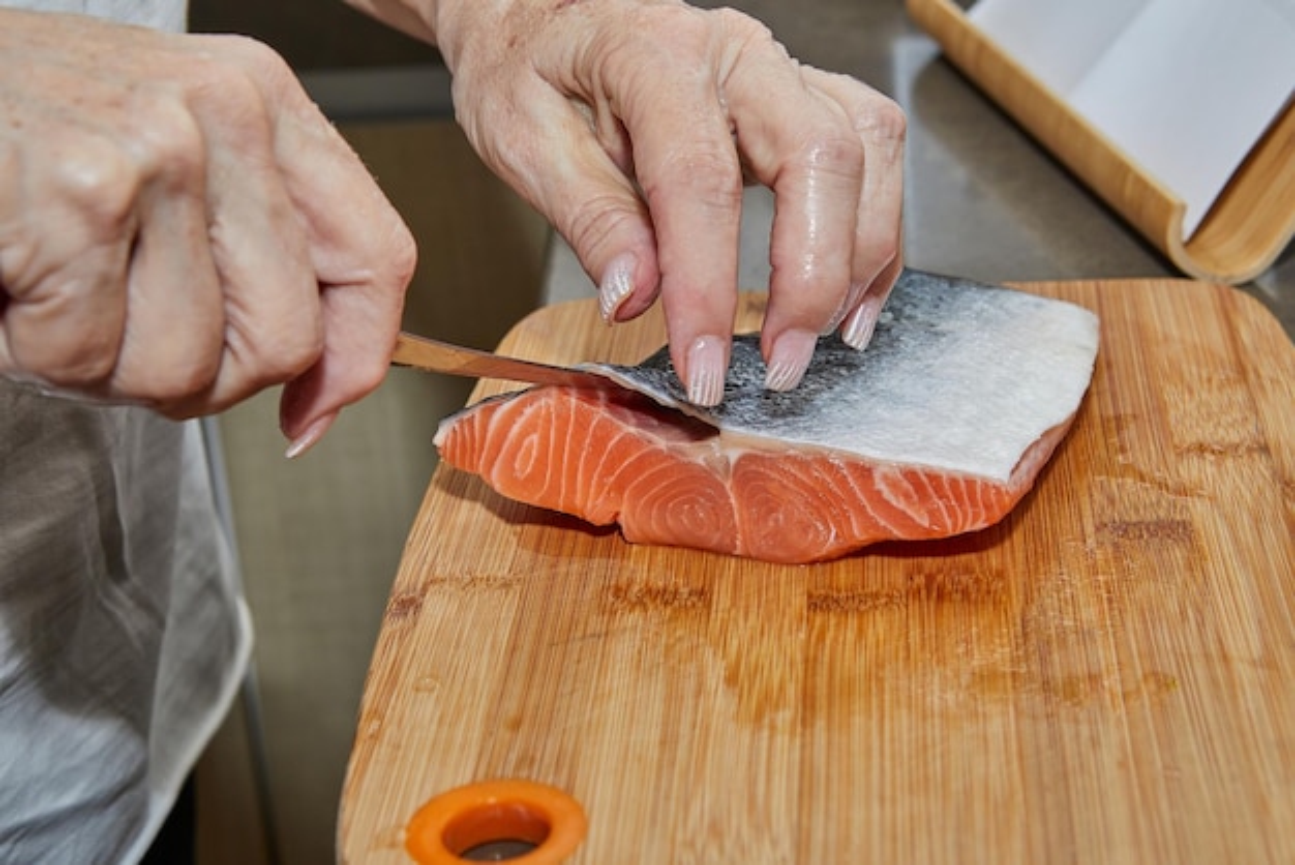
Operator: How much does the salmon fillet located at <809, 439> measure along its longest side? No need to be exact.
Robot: around 7 inches
